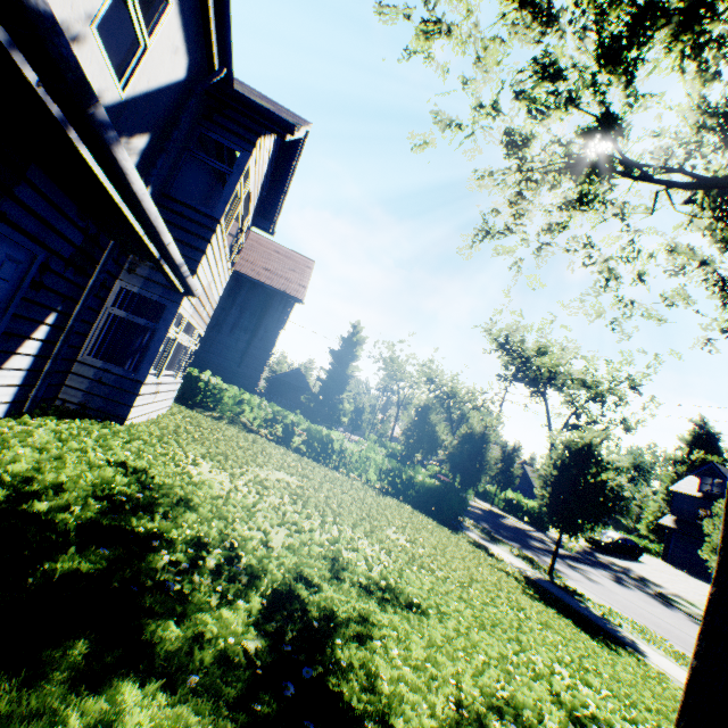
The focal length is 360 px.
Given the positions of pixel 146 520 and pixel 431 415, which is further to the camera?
pixel 431 415

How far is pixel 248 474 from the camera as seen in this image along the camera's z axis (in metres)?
7.96

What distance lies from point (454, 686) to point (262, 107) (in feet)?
30.2

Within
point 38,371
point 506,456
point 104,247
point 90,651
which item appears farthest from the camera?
point 506,456

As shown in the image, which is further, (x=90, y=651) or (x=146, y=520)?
(x=146, y=520)

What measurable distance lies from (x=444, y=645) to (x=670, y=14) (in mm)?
14013

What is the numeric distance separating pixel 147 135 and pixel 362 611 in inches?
289

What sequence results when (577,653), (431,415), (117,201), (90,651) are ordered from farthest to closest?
(431,415) > (577,653) > (117,201) > (90,651)

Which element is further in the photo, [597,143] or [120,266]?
[597,143]

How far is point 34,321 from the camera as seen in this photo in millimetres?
4887

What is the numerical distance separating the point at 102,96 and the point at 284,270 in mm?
18505

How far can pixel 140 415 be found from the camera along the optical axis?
7547mm

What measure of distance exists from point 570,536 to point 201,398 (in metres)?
16.7

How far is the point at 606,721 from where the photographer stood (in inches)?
177

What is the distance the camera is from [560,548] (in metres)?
24.7

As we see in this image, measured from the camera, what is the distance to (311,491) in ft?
30.0

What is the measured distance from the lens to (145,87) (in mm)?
5113

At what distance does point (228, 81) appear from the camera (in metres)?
6.86

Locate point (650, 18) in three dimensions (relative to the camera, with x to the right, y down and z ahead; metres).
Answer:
(5.85, -7.06, 7.45)

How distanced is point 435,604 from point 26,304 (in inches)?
272

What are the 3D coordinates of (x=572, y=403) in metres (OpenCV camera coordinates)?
(19.48, 3.66, 33.97)

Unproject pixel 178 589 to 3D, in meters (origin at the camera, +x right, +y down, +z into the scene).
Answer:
(-1.52, 1.84, 2.97)

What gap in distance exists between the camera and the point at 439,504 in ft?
60.0
